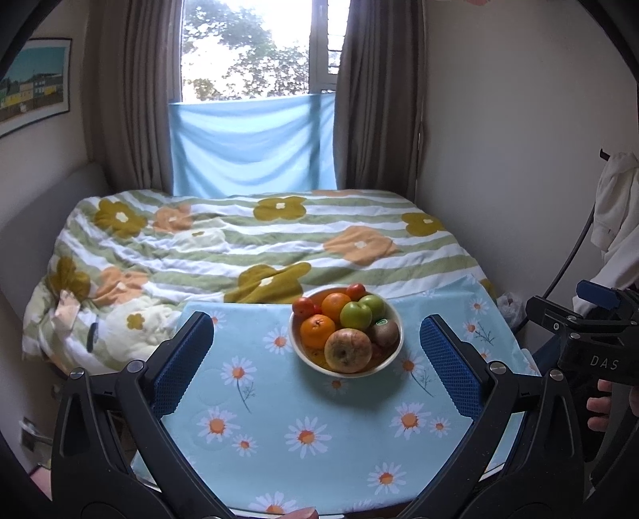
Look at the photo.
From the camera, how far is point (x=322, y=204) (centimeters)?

Its depth is about 124.7 cm.

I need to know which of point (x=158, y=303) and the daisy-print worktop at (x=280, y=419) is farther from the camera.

Point (x=158, y=303).

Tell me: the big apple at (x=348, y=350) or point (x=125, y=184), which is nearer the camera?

That's the big apple at (x=348, y=350).

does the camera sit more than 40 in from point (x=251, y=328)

Nope

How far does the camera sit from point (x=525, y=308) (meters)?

Its depth is about 0.714 m.

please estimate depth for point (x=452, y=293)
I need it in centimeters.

51.4 cm or so.

